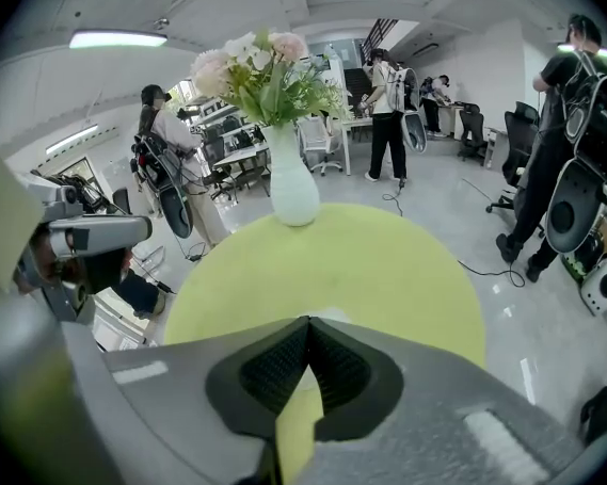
Which one's further back, the spot at pixel (404, 209) or the spot at pixel (347, 238)?
the spot at pixel (404, 209)
The spot at pixel (164, 293) — depth?
around 1.411 meters
Check which of the spot at pixel (403, 226) and the spot at pixel (310, 289) is farther from the camera.
the spot at pixel (403, 226)
Estimate the camera's range to the spot at pixel (158, 255).
around 1.948 meters
